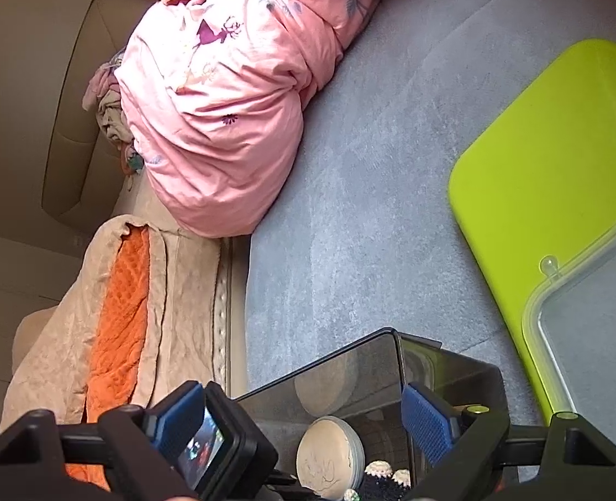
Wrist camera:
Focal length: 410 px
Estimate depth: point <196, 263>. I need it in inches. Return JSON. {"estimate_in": 42.5}
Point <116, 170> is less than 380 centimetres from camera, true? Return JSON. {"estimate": true}
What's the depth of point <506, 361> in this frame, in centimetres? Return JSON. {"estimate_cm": 30.2}
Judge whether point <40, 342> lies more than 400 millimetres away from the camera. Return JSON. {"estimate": true}
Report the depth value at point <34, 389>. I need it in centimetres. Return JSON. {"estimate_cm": 87.4}
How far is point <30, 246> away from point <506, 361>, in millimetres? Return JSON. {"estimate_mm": 3751}
